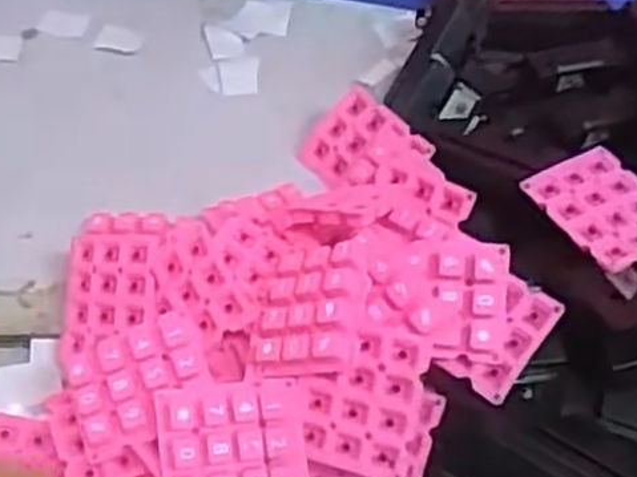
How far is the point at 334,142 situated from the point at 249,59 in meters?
0.088

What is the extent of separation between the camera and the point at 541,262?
42.3 centimetres

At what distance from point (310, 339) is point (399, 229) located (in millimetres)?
79

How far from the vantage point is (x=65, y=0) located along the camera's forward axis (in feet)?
1.796

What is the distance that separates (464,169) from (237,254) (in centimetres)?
12.2

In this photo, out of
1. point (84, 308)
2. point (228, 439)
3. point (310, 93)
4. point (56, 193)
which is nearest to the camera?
point (228, 439)

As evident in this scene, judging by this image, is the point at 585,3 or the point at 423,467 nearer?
the point at 423,467

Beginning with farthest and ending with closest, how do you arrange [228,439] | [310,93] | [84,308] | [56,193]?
[310,93], [56,193], [84,308], [228,439]

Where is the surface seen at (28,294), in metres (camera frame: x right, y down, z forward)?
(-0.140, 0.027, 0.434)

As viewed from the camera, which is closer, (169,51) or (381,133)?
(381,133)

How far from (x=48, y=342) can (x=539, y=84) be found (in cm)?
29.3

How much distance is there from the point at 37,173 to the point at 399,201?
0.636 ft

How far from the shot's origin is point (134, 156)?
19.40 inches

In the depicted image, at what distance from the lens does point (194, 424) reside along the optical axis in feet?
1.226

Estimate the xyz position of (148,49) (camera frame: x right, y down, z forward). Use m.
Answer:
(-0.101, -0.112, 0.535)

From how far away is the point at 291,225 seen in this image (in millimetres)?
432

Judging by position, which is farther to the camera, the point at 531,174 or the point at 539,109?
the point at 539,109

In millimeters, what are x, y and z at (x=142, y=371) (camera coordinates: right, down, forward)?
(-75, 57, 387)

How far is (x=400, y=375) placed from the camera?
1.234 feet

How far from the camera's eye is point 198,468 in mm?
370

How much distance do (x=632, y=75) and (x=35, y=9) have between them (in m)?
0.344

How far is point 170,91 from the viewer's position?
0.520 metres

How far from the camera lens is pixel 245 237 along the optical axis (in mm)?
428
